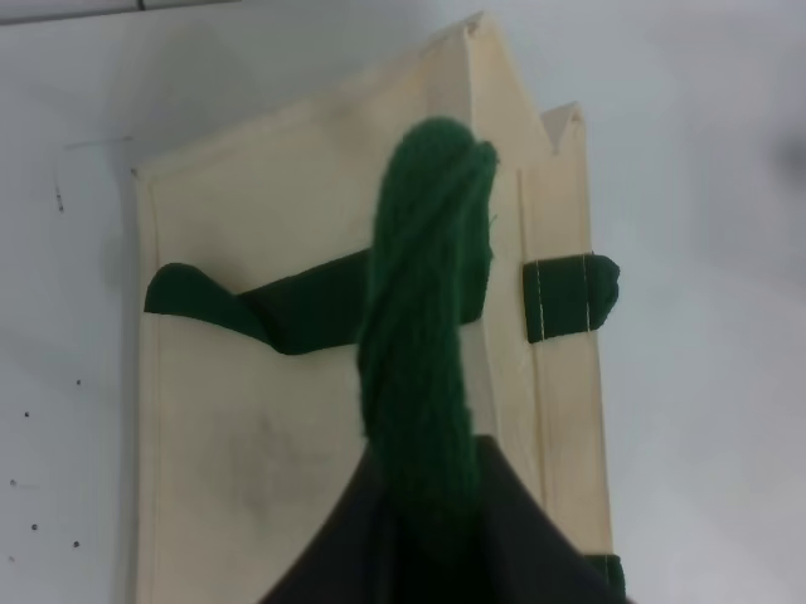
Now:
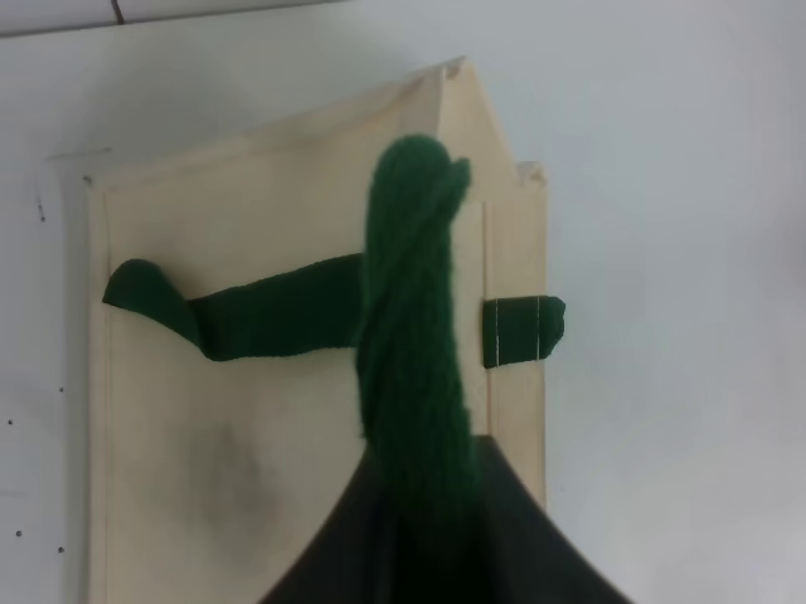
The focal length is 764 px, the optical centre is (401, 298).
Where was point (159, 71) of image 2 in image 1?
[180, 57]
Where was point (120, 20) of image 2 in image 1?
[141, 6]
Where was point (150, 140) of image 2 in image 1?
[172, 128]
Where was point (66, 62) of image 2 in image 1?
[85, 48]
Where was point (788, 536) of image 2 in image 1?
out of view
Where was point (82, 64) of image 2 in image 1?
[102, 51]
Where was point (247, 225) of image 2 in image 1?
[271, 215]
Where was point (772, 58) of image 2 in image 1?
out of view
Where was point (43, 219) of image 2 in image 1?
[64, 209]
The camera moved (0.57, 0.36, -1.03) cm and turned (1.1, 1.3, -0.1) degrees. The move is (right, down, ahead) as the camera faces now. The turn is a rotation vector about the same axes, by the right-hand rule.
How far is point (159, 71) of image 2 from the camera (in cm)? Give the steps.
In image 1: (180, 57)
Lens distortion: small
With the camera's turn undone = (180, 57) rotated by (-1.1, -1.3, 0.1) degrees = (163, 71)
Disparity in x = 163 - 159 = 4 px, too small to triangulate
Estimated depth ≈ 46.8 cm
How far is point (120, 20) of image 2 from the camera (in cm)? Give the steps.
In image 1: (141, 6)
Lens distortion: small
With the camera's turn undone = (141, 6) rotated by (-1.1, -1.3, 0.1) degrees = (124, 20)
Disparity in x = 124 - 120 = 4 px, too small to triangulate
Estimated depth ≈ 47.2 cm
